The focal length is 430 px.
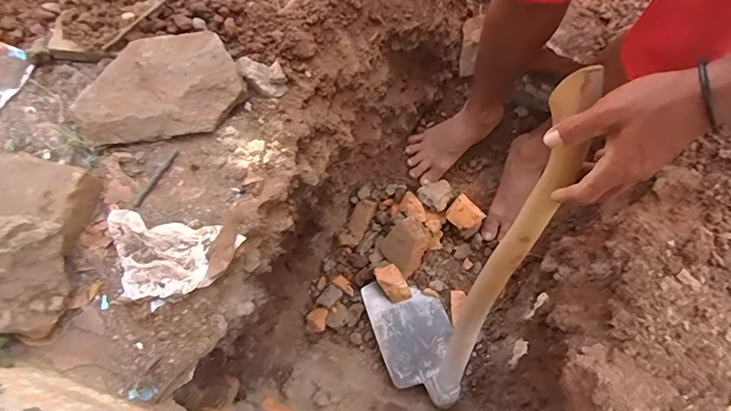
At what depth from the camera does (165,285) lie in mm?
536

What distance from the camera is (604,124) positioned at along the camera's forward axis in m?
0.368

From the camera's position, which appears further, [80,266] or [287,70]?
[287,70]

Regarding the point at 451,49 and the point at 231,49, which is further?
the point at 451,49

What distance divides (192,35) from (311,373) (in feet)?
2.136

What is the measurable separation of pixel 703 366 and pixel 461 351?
338 millimetres

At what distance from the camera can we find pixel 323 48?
734mm

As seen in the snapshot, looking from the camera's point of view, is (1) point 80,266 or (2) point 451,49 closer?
(1) point 80,266

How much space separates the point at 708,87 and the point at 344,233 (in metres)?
0.759

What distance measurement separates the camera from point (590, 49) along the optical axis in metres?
0.864

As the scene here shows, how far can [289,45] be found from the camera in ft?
2.281

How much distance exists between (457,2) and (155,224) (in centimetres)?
70.7

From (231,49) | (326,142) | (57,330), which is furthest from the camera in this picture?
(326,142)

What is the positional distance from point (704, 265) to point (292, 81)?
69.9 cm

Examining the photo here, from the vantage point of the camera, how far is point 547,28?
71.6cm

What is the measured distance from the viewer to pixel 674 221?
704 millimetres

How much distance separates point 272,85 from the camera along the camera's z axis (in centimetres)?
66.9

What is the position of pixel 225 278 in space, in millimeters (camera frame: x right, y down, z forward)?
(-184, 96, 566)

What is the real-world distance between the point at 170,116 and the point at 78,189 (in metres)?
0.149

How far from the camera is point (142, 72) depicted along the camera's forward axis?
24.14 inches

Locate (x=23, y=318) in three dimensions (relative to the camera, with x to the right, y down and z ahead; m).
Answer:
(-0.379, 0.125, 0.478)

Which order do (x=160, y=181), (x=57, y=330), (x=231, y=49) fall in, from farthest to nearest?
(x=231, y=49)
(x=160, y=181)
(x=57, y=330)

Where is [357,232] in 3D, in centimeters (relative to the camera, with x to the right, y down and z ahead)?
(-1.9, 6.4, 100.8)
